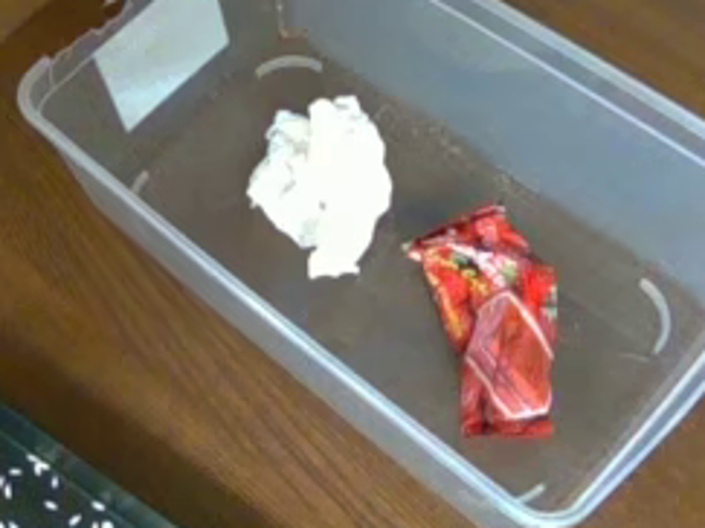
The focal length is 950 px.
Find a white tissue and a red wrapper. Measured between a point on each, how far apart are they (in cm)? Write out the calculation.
White tissue: at (323, 175), depth ≈ 48.4 cm
Red wrapper: at (488, 282), depth ≈ 44.1 cm
Difference across the image ≈ 9.4 cm
Depth difference = 48.4 - 44.1 = 4.3 cm
Total distance = √(difference across the image² + depth difference²) = √(9.4² + 4.3²) = 10.3 cm
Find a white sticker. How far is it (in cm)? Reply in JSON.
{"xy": [175, 39], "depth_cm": 50.8}
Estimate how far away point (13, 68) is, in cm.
57.8
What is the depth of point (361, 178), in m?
0.483
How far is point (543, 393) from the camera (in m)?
0.420
